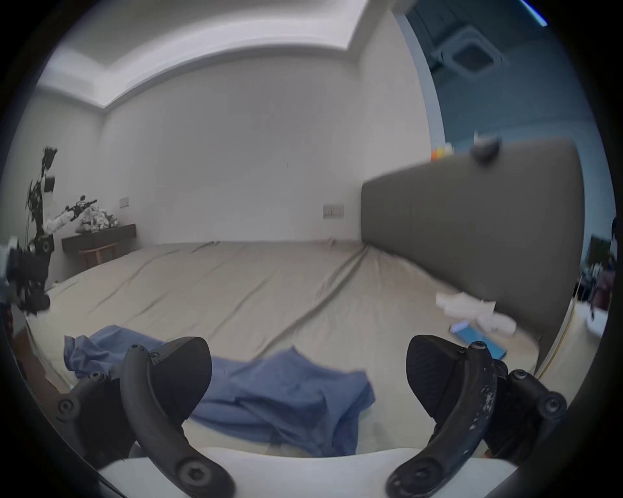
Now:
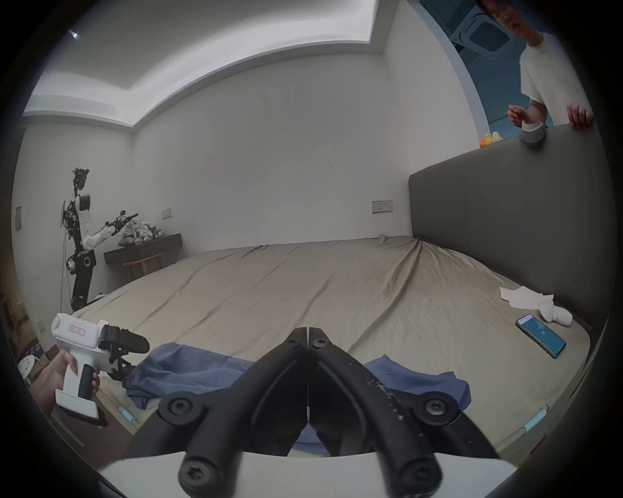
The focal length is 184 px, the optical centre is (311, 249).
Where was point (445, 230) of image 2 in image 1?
[390, 237]
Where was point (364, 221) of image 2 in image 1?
[314, 224]
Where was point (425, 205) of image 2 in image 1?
[374, 213]
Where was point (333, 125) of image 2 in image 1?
[295, 128]
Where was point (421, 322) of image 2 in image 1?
[346, 321]
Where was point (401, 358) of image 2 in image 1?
[320, 354]
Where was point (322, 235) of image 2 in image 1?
[272, 235]
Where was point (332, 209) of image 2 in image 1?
[284, 211]
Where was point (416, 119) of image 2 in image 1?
[379, 131]
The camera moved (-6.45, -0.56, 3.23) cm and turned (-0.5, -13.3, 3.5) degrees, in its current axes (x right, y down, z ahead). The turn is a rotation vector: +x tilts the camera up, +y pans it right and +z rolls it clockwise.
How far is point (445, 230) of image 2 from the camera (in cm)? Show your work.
In image 1: (390, 237)
Lens distortion: too large to triangulate
Depth by eye ≈ 85.7 cm
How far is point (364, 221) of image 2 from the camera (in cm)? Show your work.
In image 1: (314, 224)
Lens distortion: small
Without the rotation = (314, 224) rotated by (0.5, 13.3, -3.5) degrees = (356, 220)
Parallax in x = 356 − 364 = -8 px, too small to triangulate
Depth by eye ≈ 144.8 cm
